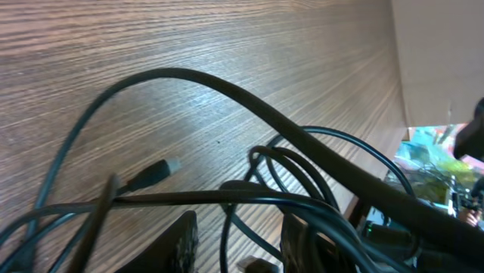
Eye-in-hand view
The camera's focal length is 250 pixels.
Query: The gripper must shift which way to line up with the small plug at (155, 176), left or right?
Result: left
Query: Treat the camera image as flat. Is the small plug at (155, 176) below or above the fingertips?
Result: The small plug at (155, 176) appears above the fingertips in the camera image.
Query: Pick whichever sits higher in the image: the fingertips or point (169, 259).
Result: The fingertips are higher in the image.
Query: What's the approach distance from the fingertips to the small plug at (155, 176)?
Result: Around 7.4 centimeters to go.
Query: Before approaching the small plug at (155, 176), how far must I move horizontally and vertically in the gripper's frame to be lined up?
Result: The gripper should go 6.1 centimeters to the left and 3.0 centimeters down.
